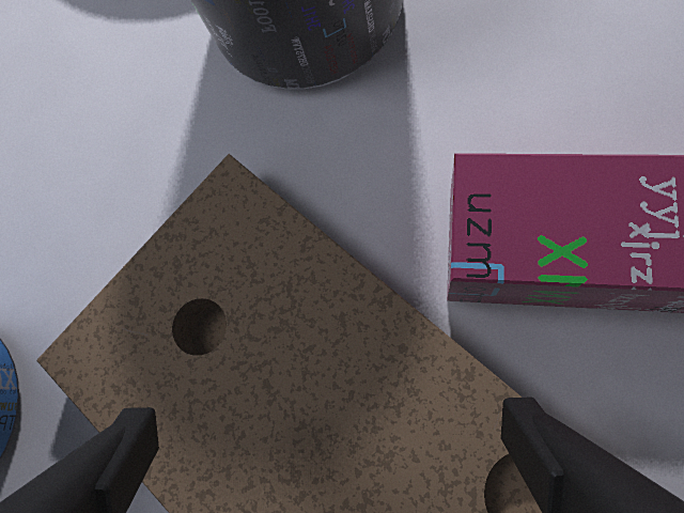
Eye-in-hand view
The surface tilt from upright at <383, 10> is 0 deg.
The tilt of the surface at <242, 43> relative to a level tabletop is 90 deg.
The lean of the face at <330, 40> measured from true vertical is 0 deg.
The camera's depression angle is 73 deg.
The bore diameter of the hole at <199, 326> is 1.7 cm.
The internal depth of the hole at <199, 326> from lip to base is 1.4 cm.
